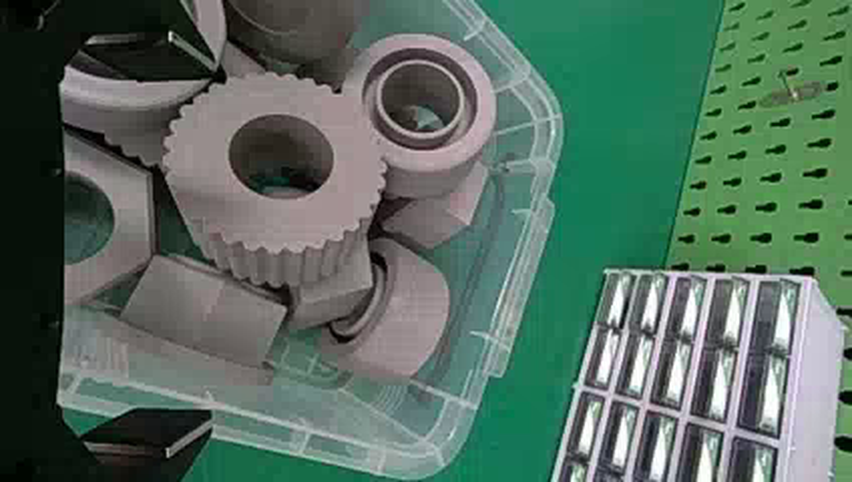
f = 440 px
From the image, the width of the gear seen at x=270, y=125 is estimated at 9.9 cm.
